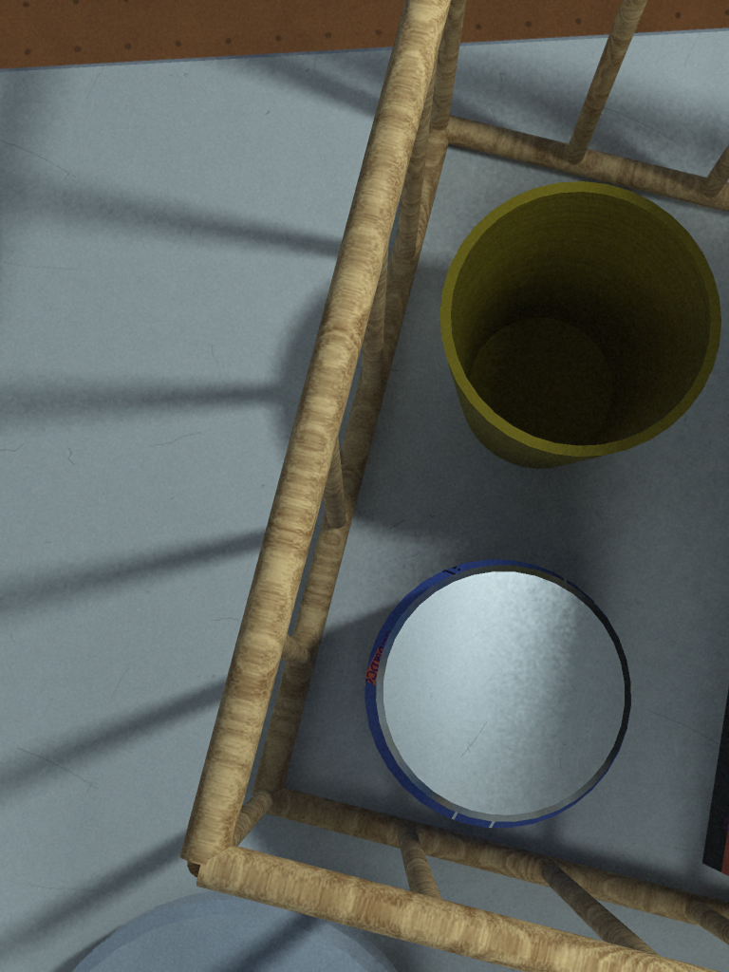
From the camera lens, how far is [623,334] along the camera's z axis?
525 millimetres

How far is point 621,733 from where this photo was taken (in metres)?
0.45

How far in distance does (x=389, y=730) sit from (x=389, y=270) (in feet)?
0.58

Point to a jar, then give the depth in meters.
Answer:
[497, 693], 0.445 meters

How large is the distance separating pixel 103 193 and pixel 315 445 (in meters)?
0.26

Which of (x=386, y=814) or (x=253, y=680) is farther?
(x=386, y=814)

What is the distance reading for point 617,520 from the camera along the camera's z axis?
54.7 cm

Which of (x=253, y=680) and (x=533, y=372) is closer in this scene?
(x=253, y=680)

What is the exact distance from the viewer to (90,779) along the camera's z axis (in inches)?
21.08

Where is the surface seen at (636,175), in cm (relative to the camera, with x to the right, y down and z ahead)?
(9.3, -10.6, 55.1)

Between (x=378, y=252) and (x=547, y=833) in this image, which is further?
(x=547, y=833)

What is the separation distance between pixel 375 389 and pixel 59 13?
0.84m

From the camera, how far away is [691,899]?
521mm

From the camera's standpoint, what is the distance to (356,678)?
0.54 metres

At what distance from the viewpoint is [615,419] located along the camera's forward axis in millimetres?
529

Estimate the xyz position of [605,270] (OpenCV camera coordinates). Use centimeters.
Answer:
(7.4, -6.7, 49.9)

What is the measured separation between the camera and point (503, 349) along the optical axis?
0.55 meters

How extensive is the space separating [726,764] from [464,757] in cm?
12.0
